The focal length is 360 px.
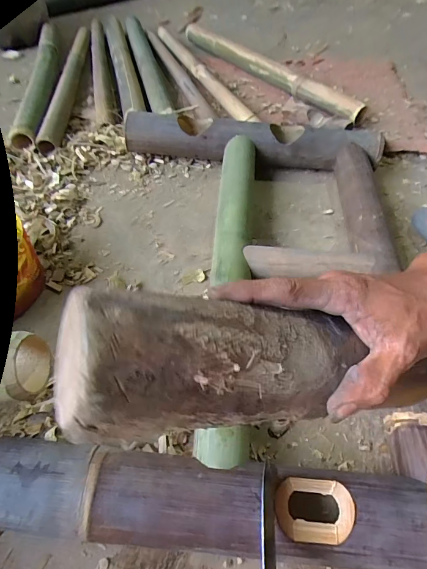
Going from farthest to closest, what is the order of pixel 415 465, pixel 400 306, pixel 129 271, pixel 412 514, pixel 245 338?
pixel 129 271 > pixel 415 465 > pixel 412 514 > pixel 400 306 > pixel 245 338

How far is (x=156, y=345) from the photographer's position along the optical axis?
0.163m

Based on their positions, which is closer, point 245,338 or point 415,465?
point 245,338

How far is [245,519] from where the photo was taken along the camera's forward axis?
32.0 cm

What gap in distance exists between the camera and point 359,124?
80.7 cm

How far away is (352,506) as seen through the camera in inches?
12.89

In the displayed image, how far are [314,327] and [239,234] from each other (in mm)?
341

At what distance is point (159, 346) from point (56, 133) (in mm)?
747

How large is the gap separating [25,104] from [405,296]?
0.829m

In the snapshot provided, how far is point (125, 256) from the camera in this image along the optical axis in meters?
0.597

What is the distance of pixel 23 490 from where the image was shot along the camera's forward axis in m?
0.328

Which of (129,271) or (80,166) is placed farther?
(80,166)

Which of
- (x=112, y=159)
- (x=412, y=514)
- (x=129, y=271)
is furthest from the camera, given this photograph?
(x=112, y=159)

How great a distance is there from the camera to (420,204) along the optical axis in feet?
2.215

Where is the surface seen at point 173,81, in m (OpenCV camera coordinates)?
(-0.108, -0.548, 0.979)

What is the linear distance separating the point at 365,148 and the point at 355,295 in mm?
545

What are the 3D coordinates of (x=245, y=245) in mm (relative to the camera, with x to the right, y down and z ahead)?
(47, -57, 534)

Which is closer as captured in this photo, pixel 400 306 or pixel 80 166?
pixel 400 306

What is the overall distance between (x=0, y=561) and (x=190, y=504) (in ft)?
0.674

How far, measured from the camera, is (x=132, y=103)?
0.793 meters

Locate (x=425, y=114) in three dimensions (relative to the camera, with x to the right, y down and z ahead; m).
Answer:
(0.486, -0.391, 0.831)

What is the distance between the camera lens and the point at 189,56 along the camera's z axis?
1.018m

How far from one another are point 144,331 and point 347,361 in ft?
0.398
